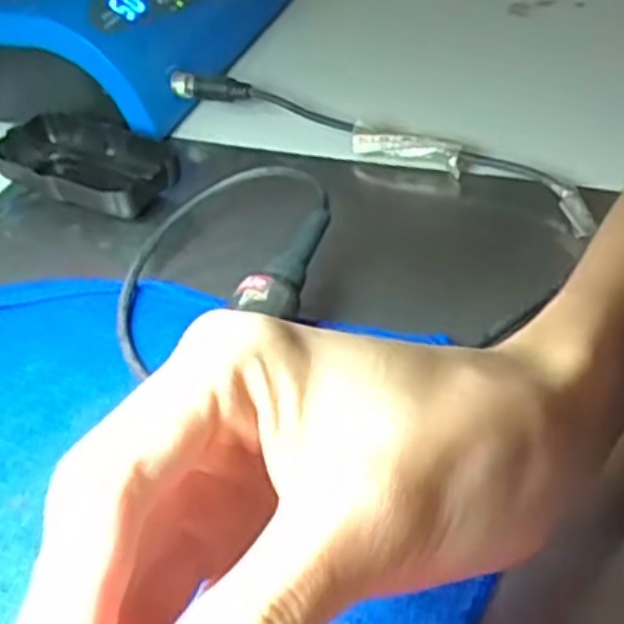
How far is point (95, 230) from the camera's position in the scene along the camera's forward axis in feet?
1.471

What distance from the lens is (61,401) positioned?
0.354m

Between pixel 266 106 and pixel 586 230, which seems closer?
pixel 586 230

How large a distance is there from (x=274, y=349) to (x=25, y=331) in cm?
23.5

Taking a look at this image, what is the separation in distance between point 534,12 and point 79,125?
1.068ft

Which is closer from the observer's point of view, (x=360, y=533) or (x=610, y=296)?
(x=360, y=533)

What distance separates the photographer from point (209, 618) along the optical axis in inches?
5.94

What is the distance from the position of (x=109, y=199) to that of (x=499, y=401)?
28.7cm

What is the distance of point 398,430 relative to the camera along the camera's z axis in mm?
176

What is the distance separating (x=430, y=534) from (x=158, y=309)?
0.244 metres

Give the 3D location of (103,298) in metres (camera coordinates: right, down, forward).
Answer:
(-0.095, -0.007, 0.392)

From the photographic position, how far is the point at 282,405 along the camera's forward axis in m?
0.181

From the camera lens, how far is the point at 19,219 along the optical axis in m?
0.464

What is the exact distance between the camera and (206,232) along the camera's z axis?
0.442 m

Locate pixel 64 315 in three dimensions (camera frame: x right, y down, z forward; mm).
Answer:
(-111, 1, 390)

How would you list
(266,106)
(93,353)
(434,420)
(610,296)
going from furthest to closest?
1. (266,106)
2. (93,353)
3. (610,296)
4. (434,420)

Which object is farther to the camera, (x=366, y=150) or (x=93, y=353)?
(x=366, y=150)

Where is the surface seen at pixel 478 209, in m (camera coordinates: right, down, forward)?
(0.085, -0.052, 0.427)

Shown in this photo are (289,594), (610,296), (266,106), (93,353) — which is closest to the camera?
(289,594)

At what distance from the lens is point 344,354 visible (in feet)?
0.631

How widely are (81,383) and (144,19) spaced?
10.00 inches

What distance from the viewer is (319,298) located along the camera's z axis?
40.4 cm

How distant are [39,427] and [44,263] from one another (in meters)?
0.121
